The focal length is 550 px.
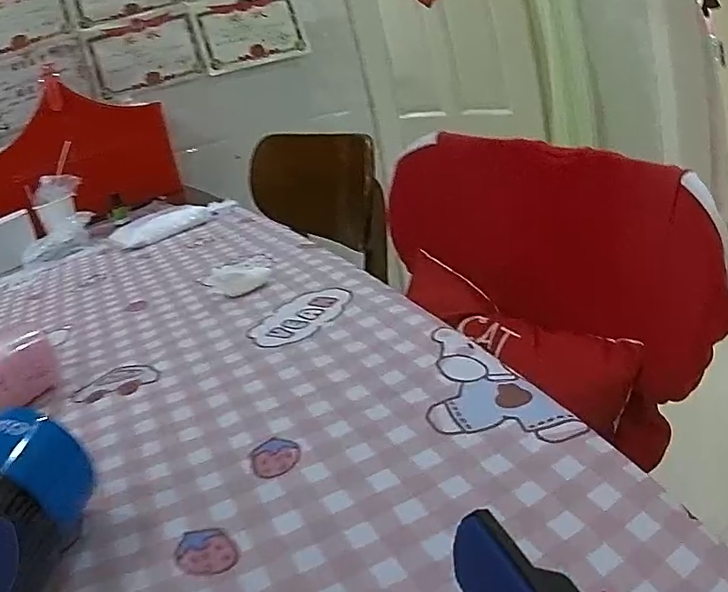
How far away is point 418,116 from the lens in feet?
7.67

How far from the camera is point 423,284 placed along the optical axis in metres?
0.66

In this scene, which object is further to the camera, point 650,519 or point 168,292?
point 168,292

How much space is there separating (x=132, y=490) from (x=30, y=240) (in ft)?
2.42

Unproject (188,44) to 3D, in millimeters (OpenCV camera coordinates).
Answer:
(-400, -639, 1218)

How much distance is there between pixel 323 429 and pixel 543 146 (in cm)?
38.7

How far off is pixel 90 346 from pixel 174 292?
111mm

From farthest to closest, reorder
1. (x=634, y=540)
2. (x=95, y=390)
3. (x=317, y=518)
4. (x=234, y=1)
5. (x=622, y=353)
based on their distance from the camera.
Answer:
(x=234, y=1)
(x=622, y=353)
(x=95, y=390)
(x=317, y=518)
(x=634, y=540)

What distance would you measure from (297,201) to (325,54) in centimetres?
68.0

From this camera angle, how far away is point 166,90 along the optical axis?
1225mm

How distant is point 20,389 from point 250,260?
289 mm

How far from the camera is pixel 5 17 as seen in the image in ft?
3.21

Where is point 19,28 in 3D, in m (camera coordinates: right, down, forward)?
(-0.764, -0.677, 1.006)

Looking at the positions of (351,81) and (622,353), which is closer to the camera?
(622,353)

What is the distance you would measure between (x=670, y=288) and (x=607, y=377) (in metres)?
0.10

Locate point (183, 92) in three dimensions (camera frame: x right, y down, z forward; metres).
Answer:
(-0.422, -0.517, 1.247)

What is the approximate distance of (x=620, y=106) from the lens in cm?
182.8

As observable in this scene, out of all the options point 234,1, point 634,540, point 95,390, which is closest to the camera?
point 634,540

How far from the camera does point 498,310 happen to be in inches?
23.52

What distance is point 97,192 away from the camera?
3.316 ft

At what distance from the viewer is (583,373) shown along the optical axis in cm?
45.1

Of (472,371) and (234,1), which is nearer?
(472,371)

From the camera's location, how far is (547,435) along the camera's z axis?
255 millimetres
